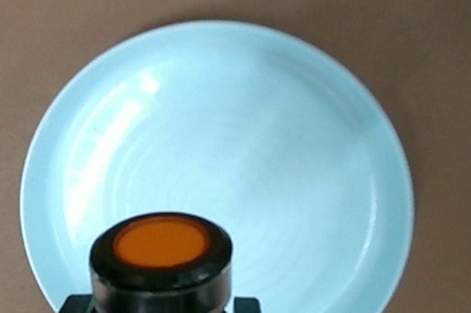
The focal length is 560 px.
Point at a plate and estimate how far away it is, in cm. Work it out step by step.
Pixel: (230, 122)
Edge pixels: (32, 142), (412, 219)
Size in the image = √((412 - 32)² + (219 - 142)²) = 388 px
Real size ≈ 18.3 cm
Depth = focal length · real size / size in the image = 560 · 18.3 / 388 = 26.4 cm
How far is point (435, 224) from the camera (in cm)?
27.8
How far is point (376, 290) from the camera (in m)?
0.27
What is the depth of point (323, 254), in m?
0.28
